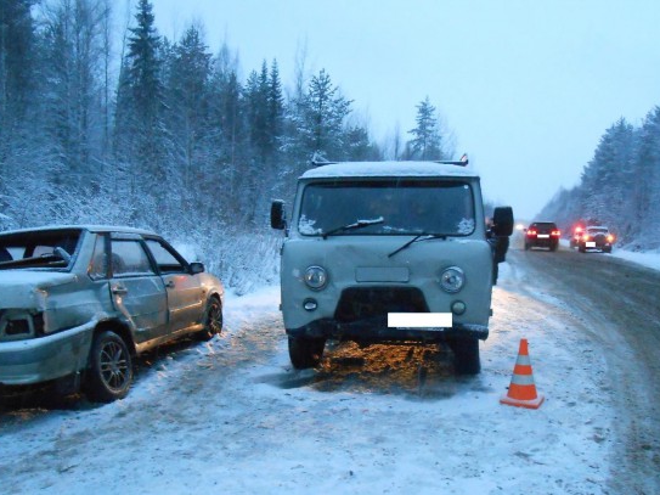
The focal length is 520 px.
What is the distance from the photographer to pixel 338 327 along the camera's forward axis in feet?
17.3

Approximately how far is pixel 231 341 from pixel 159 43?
3700 centimetres

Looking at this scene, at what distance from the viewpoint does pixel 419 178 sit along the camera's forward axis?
5782 mm

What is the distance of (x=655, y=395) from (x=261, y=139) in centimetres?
4733

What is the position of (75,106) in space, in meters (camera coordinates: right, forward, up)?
(-16.78, 33.83, 9.31)

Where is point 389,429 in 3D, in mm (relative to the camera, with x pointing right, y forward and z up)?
(506, 4451, -1556)

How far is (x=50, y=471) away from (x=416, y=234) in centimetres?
388

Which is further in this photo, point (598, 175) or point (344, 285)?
point (598, 175)

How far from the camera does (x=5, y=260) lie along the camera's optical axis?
18.0 ft

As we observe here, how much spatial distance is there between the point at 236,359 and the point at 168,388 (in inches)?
55.2

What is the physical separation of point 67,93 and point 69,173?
6262 millimetres

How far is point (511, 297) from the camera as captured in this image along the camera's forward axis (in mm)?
12524

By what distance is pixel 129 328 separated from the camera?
17.7 ft

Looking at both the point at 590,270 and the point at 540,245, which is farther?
the point at 540,245

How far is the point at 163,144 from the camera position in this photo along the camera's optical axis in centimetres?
3036

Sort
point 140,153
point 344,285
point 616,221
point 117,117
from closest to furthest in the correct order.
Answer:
point 344,285 < point 140,153 < point 117,117 < point 616,221

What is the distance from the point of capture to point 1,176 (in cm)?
2023

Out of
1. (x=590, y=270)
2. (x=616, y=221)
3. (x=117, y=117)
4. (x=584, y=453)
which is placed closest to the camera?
(x=584, y=453)

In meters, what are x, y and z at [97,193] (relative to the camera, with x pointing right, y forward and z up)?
(-6.84, 15.11, 1.58)

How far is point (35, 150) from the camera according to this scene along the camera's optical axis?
28.6m

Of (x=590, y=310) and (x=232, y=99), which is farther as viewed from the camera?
(x=232, y=99)

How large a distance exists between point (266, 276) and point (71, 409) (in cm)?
995

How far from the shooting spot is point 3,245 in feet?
18.2
